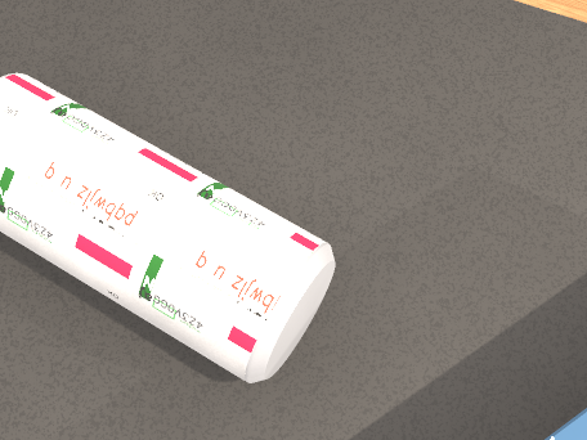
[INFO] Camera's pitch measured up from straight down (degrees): 26
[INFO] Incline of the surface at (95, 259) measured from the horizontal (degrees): 57
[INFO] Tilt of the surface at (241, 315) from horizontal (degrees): 36
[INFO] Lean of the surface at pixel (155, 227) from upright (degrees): 76
